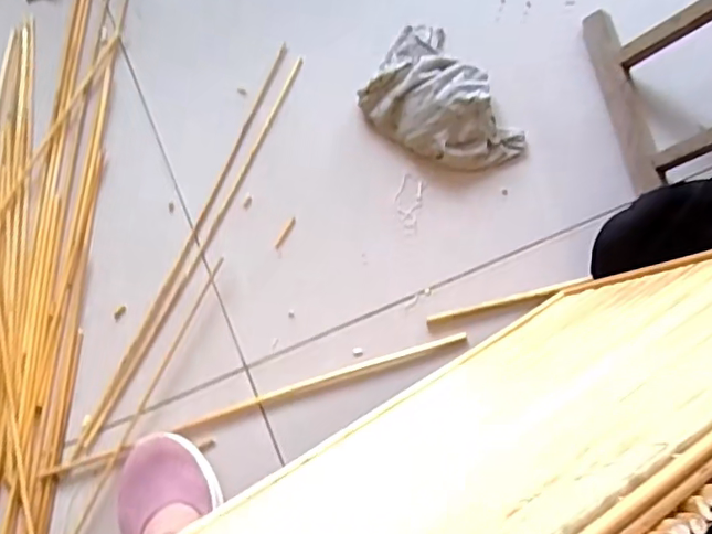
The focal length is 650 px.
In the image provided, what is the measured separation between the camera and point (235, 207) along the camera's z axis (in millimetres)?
754

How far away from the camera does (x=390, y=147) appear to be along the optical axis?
0.759 m

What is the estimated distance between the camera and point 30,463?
67.6 centimetres

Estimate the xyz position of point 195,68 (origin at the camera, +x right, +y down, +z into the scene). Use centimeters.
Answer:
(-19.8, -24.5, 80.1)

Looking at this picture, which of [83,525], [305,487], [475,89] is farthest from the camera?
[475,89]

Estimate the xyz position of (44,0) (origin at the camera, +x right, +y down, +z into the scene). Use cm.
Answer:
(-39.8, -34.1, 82.9)

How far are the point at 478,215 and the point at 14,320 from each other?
53.1cm

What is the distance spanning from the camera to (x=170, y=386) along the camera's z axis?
69.6cm

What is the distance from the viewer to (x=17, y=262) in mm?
738

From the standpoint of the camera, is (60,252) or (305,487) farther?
(60,252)

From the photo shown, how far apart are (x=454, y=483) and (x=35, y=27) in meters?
0.741

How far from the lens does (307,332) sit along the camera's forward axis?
711 millimetres

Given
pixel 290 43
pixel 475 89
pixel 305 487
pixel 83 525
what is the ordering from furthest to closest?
pixel 290 43 → pixel 475 89 → pixel 83 525 → pixel 305 487

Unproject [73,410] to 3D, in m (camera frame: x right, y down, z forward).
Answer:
(-0.302, 0.154, 0.692)

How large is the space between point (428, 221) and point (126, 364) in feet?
1.217

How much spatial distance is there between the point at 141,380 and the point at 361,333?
0.794 ft

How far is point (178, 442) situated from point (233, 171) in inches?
12.32

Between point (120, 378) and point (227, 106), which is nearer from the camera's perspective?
point (120, 378)

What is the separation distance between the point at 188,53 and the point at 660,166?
1.886 ft

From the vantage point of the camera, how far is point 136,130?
0.776m

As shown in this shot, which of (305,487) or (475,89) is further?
(475,89)

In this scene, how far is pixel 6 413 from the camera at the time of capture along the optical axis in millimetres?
686

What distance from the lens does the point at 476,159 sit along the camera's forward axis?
748 mm
